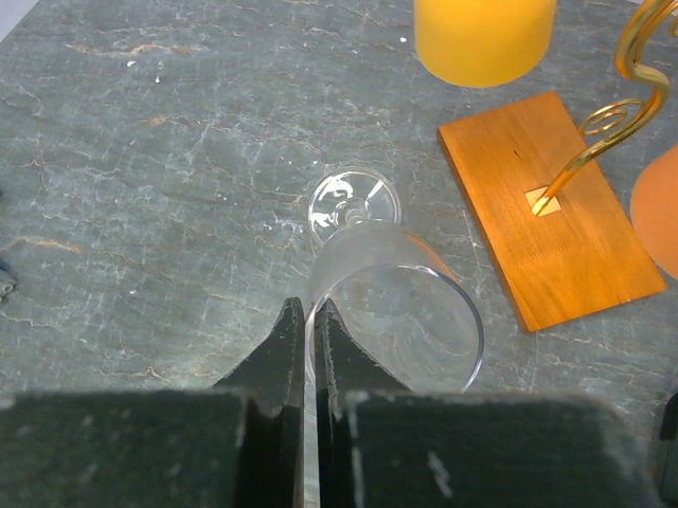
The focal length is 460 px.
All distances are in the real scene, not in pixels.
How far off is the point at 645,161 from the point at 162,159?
48.7 cm

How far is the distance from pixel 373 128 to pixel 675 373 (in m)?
0.35

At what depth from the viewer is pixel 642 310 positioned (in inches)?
15.92

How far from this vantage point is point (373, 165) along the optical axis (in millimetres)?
469

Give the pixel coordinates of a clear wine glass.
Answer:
(394, 302)

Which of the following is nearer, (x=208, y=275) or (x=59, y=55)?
(x=208, y=275)

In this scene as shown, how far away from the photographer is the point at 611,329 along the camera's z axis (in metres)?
0.40

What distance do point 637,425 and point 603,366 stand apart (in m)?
0.05

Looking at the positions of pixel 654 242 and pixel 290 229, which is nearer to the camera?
pixel 654 242

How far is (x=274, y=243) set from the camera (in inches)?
17.75

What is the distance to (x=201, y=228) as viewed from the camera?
46.2cm

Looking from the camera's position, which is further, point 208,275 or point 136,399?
point 208,275

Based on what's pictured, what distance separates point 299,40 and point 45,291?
391 millimetres

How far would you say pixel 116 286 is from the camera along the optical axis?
17.71 inches

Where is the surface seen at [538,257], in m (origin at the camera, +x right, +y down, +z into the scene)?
(0.172, 0.003, 0.405)

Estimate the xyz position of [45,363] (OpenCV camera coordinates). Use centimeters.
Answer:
(-28.7, 10.7, 43.0)

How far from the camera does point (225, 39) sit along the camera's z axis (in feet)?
1.77

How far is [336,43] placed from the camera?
0.52 metres
